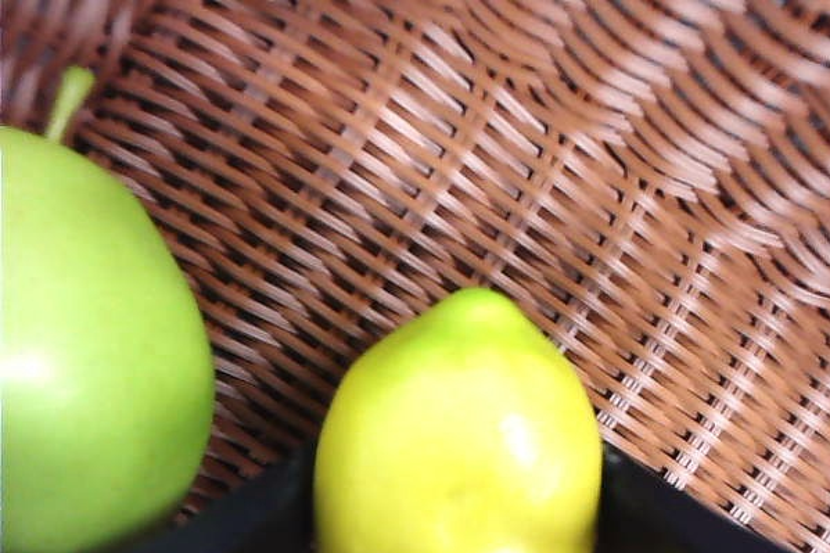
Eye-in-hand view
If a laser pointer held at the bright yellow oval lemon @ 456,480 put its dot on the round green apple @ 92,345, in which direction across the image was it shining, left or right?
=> left
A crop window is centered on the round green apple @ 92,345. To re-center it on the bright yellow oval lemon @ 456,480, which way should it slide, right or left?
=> right
